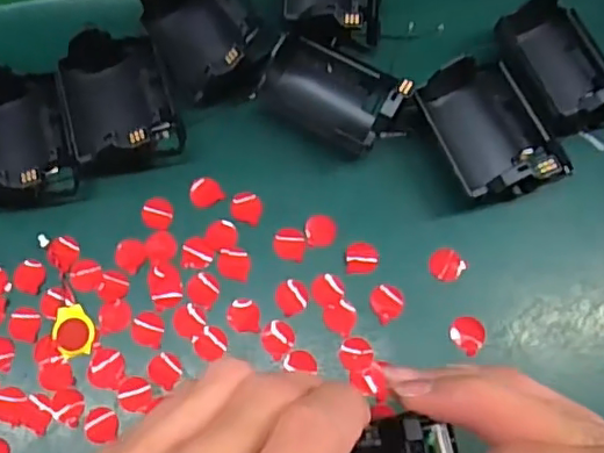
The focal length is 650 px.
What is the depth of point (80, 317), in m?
0.312
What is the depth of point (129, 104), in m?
0.324
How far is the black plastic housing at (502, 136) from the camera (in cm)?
32.5
